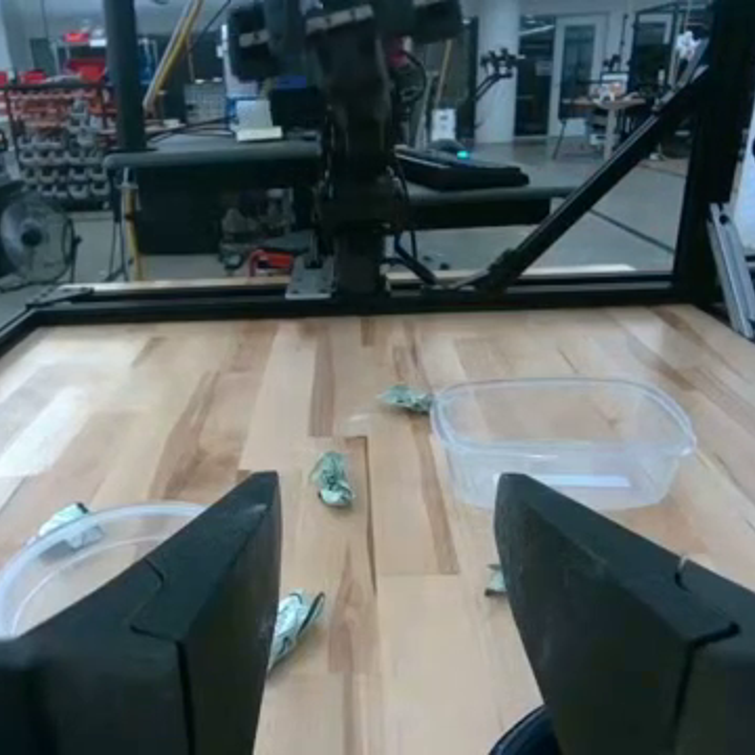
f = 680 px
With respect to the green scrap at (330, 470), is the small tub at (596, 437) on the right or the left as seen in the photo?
right

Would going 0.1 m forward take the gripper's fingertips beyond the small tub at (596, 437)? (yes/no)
no

